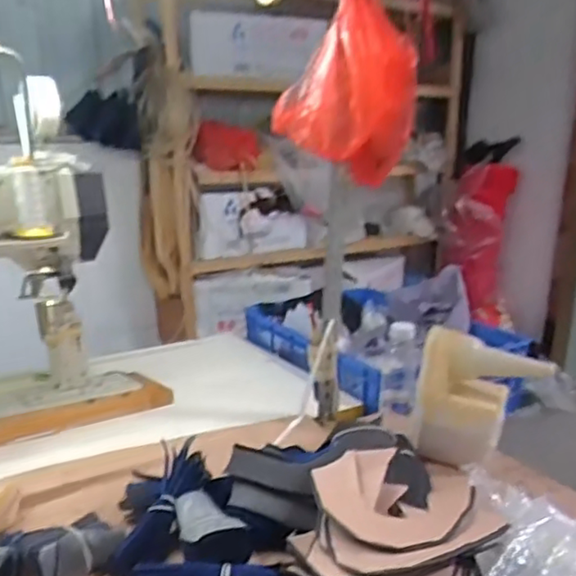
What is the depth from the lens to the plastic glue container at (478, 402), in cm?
96.8
